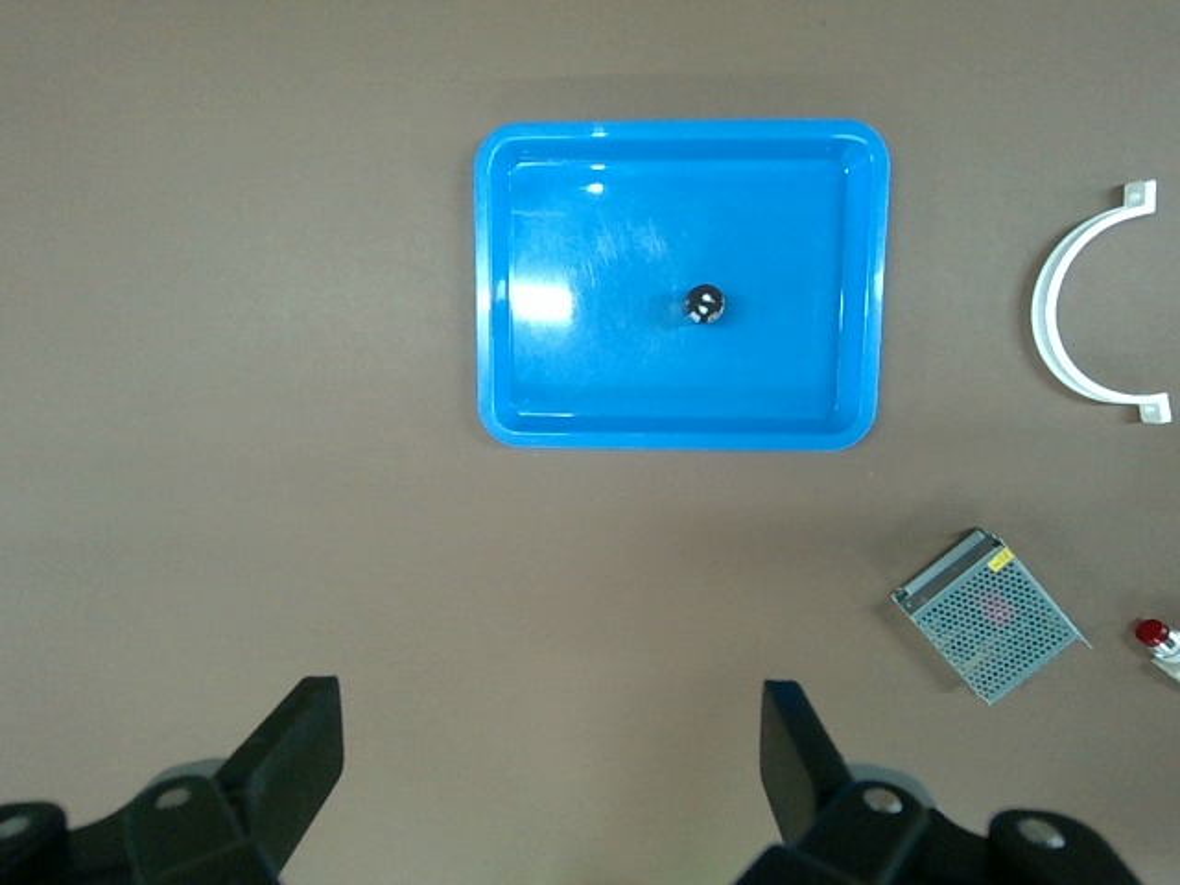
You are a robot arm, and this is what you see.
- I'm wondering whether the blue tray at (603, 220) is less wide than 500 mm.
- Yes
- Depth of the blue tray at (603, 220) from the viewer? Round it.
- About 61 cm
